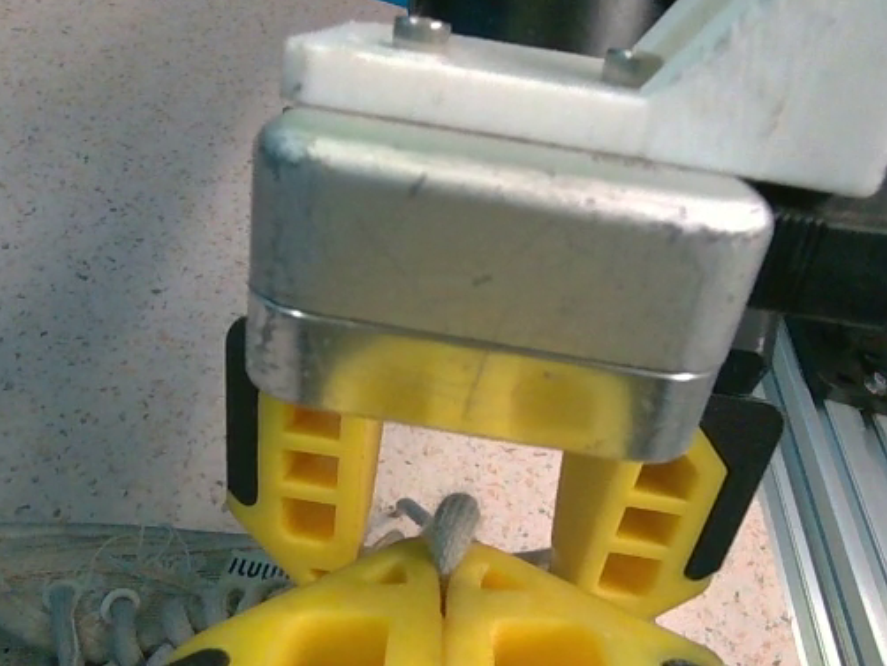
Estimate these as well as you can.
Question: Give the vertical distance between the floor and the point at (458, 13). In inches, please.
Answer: Approx. 7.3 inches

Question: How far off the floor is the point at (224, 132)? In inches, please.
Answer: Approx. 0.0 inches

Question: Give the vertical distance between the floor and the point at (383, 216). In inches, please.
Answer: Approx. 7.9 inches

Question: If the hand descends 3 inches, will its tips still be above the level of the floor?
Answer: Yep

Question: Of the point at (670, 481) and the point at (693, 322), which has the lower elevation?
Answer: The point at (670, 481)

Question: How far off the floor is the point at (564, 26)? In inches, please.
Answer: Approx. 7.6 inches

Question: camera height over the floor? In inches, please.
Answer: Approx. 9.3 inches

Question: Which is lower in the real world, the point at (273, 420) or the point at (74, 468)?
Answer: The point at (74, 468)

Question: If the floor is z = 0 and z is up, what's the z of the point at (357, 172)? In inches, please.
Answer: Approx. 8.0 inches

